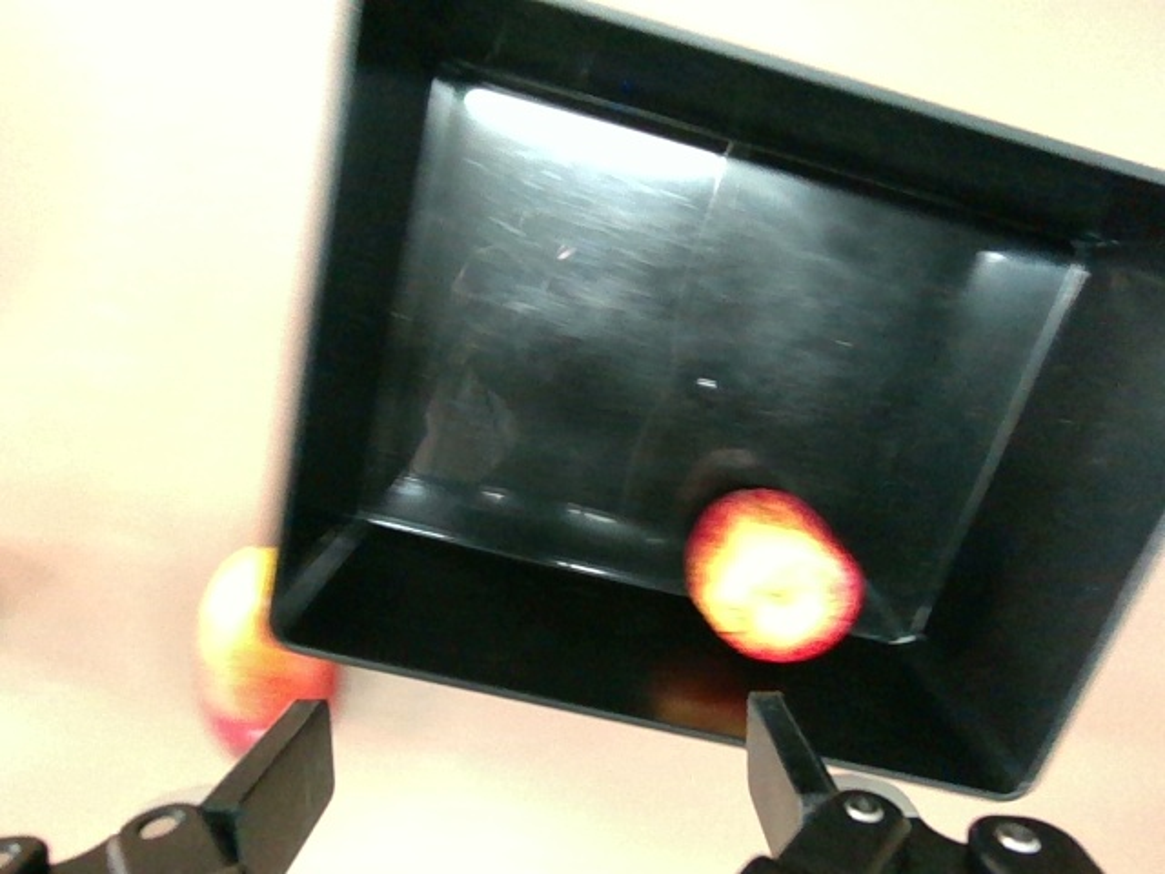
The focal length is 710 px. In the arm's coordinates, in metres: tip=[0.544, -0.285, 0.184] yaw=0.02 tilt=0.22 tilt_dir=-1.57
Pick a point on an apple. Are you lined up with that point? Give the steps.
Apple: at (774, 583)
Going straight down, the gripper lands at: (568, 453)
Error right in the picture ≈ 0.087 m
Error up in the picture ≈ -0.038 m
Picture right, in the arm's axes = (cos(yaw), sin(yaw)) = (cos(0.02), sin(0.02)) = (1.000, 0.020)
Picture up, in the arm's axes = (-sin(yaw), cos(yaw)) = (-0.020, 1.000)
Move = error right * picture right + error up * picture up = 0.087 * (1.000, 0.020) + (-0.038) * (-0.020, 1.000) = (0.088, -0.036) m
New position = tip + move = (0.544, -0.285) + (0.088, -0.036) = (0.632, -0.321) m
Distance to move = sqrt(0.088^2 + (-0.036)^2) = 0.095 m
Lined up (within 0.02 m)? 0.095 >= 0.02, so no
